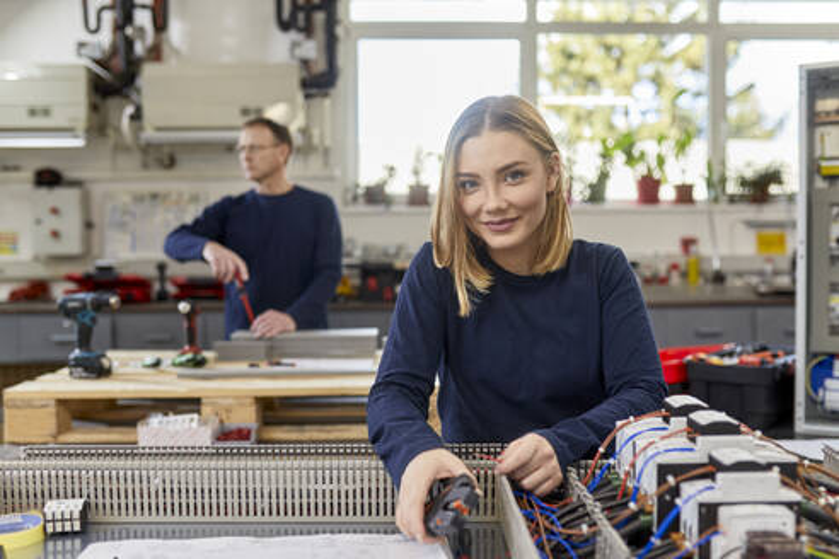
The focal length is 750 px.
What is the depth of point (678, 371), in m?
2.238
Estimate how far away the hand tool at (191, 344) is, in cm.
240.4
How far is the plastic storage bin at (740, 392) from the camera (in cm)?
216.2
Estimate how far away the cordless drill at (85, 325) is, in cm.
231.8
